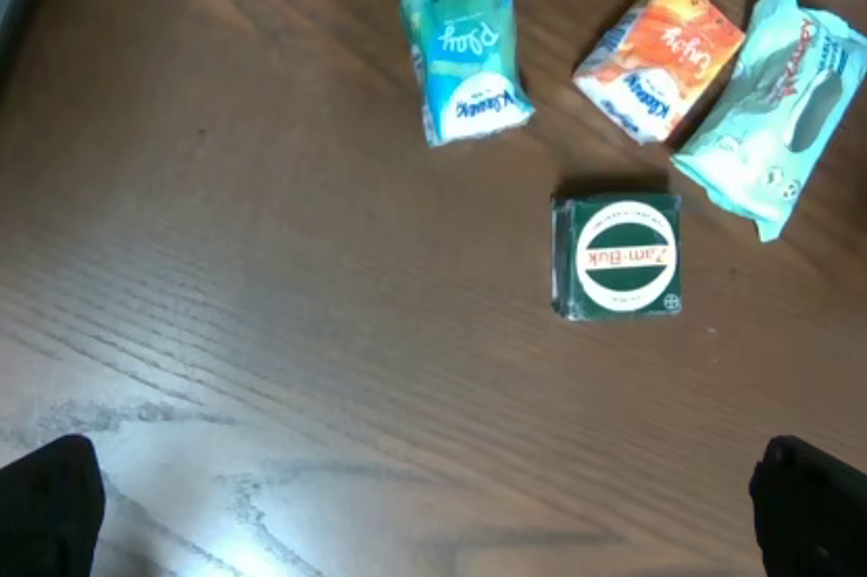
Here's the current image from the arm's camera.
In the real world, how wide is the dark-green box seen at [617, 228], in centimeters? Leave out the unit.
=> 6.6
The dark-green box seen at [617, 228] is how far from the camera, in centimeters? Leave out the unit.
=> 34.0
